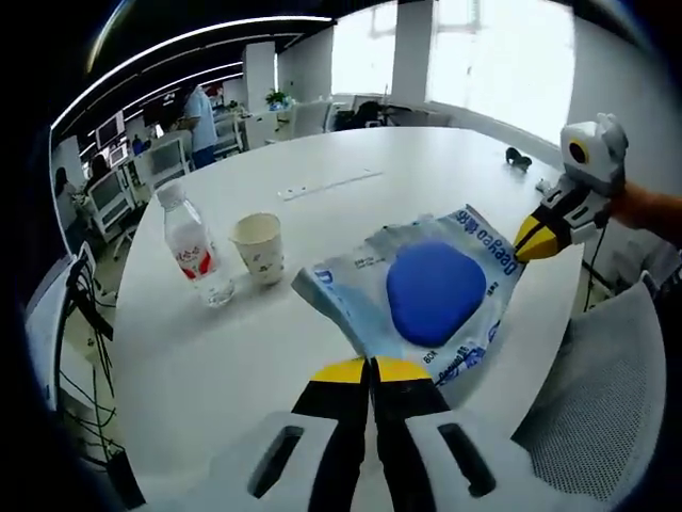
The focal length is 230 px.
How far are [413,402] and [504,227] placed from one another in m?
0.49

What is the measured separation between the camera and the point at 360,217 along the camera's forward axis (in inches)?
16.91

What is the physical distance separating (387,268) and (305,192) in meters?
0.40

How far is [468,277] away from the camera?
0.18m

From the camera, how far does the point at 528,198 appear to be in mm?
588

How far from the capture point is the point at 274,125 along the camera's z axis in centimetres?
249.3

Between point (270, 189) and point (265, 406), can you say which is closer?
point (265, 406)

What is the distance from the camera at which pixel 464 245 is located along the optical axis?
212 mm

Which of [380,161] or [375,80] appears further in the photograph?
[375,80]

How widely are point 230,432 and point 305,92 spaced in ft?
19.11

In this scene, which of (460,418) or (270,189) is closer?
(460,418)

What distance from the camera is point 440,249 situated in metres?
0.20

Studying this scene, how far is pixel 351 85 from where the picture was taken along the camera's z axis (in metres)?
3.09

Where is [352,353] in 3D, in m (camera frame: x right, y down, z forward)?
(-0.012, 0.100, 0.236)

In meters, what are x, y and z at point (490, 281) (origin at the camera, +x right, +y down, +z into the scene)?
(0.125, 0.017, 0.195)

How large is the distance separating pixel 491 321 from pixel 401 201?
36.5 cm

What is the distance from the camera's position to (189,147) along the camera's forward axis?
157.1 cm
